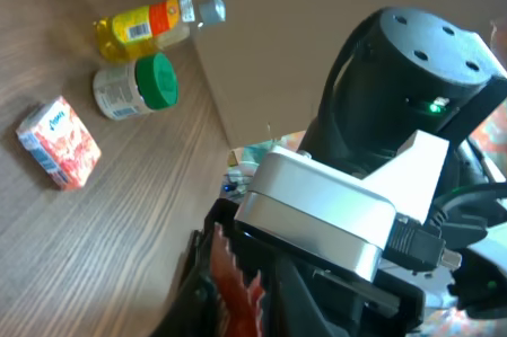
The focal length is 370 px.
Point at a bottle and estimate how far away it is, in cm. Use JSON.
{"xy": [134, 33], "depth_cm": 45.3}
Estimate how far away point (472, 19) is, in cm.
78.0
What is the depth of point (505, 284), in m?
0.362
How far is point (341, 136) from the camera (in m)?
0.191
